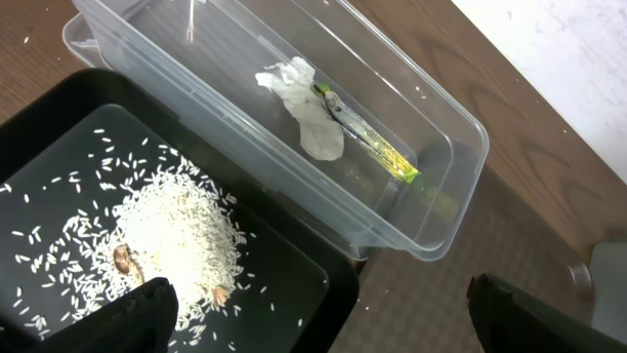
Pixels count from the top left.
Q1. Determine whether the white tissue at [308, 104] is positioned at a distance of less than 0.5 metres from the camera. (Y/N)
A1. Y

Q2. Looking at this photo, would you say the rice scraps at [165, 227] is nearer to the camera than the green-and-orange wrapper at [374, 150]? (Y/N)
A2. Y

Q3. please estimate depth for the surface at [456, 287]
In metres, please. Leave out the unit.
A3. 0.360

